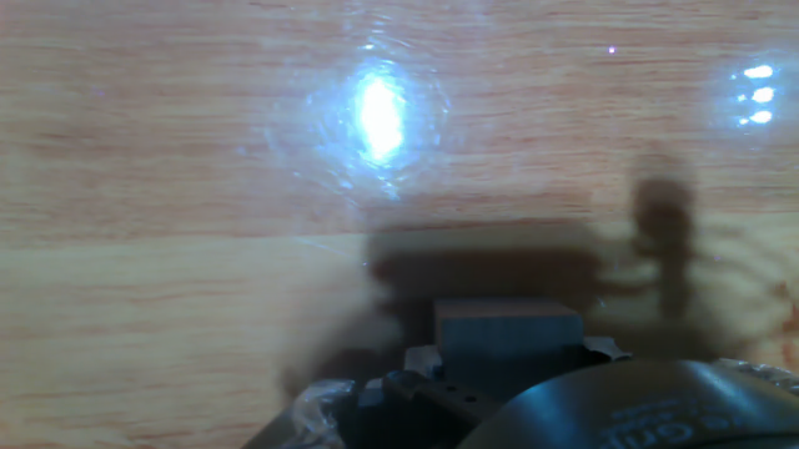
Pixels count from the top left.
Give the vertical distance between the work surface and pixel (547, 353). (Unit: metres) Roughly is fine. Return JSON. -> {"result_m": 0.07}
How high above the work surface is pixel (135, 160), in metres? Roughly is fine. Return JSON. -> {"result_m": 0.00}
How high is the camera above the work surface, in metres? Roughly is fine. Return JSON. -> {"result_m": 0.24}
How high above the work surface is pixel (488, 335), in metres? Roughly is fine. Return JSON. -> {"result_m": 0.07}
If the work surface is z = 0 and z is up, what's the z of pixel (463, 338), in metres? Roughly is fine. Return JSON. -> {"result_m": 0.07}
